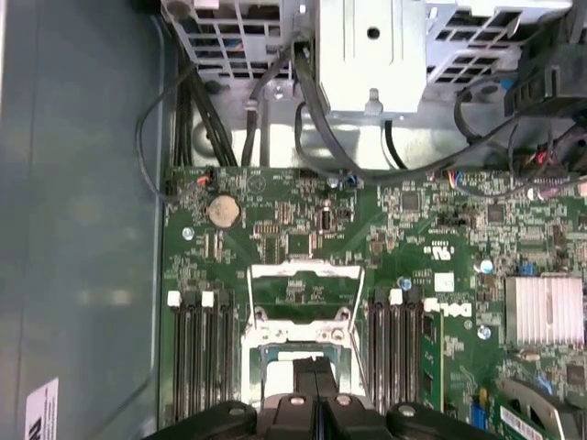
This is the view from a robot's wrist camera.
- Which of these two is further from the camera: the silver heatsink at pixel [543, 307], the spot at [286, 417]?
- the silver heatsink at pixel [543, 307]
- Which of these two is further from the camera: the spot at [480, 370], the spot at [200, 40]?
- the spot at [480, 370]
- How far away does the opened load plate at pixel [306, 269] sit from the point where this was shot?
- 23.2 centimeters
